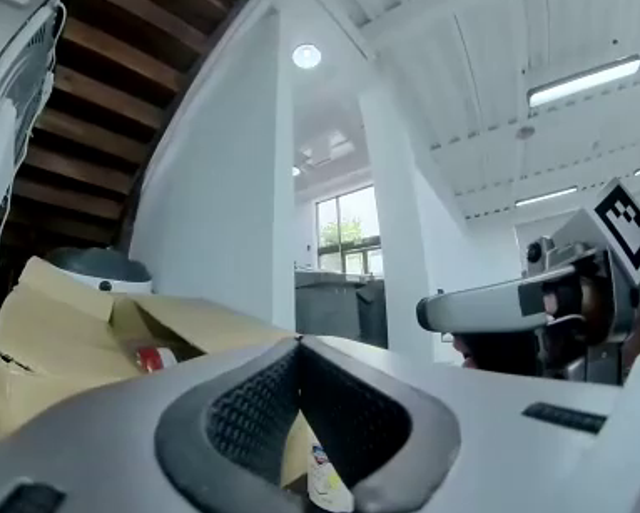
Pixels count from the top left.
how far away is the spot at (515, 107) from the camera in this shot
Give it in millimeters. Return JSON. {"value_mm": 2027}
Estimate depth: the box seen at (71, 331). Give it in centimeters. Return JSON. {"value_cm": 34.9}
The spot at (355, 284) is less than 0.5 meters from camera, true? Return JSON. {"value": false}
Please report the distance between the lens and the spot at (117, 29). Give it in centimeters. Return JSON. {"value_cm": 74.1}
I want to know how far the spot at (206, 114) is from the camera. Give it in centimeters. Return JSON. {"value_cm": 123.2}
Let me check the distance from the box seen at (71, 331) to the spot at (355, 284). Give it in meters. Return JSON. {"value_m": 1.064}
